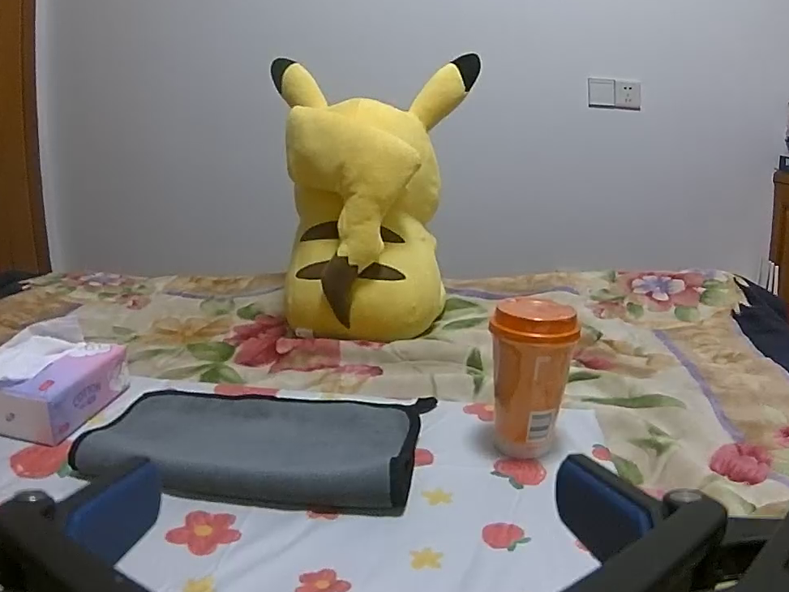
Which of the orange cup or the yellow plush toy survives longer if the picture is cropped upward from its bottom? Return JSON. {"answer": "the yellow plush toy"}
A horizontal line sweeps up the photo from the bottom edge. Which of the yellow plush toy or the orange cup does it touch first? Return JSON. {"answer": "the orange cup"}
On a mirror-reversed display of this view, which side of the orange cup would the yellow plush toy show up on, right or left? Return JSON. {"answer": "right"}
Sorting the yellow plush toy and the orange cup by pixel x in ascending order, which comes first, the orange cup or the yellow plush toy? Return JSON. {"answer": "the yellow plush toy"}
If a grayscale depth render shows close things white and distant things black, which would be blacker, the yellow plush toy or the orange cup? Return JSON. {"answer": "the yellow plush toy"}
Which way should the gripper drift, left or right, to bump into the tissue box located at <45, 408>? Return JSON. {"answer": "left"}
